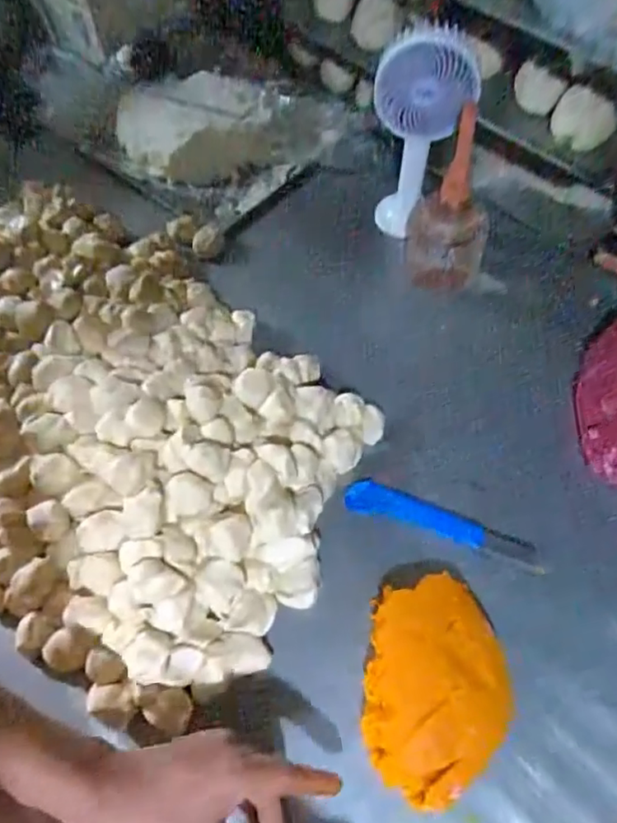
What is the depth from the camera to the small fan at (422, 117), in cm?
66.2
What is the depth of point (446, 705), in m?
0.433
